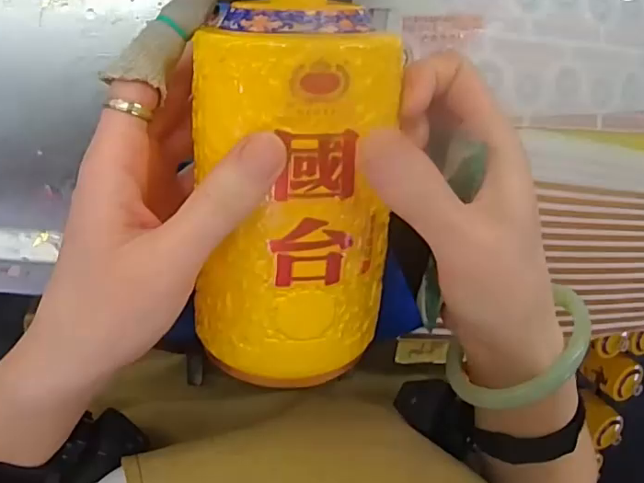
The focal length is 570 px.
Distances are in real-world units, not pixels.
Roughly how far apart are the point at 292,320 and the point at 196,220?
0.064m

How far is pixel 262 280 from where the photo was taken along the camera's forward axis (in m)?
0.224

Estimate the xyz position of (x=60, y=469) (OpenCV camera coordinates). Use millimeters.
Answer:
(-132, 132, 269)

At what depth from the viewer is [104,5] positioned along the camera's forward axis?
11.61 inches

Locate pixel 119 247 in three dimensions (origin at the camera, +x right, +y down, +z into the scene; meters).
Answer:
(-0.070, 0.004, 0.190)

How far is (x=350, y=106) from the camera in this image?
19.7 centimetres

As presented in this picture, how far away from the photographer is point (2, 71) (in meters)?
0.292

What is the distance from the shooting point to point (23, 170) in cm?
31.1

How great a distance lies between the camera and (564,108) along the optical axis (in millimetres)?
363

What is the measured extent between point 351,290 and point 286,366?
0.044 metres

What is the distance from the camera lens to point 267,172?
196 mm

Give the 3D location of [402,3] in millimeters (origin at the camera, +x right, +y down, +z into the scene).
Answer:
(52, -139, 317)

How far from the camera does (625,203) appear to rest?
39.7 cm

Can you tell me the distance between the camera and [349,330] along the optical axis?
9.71 inches
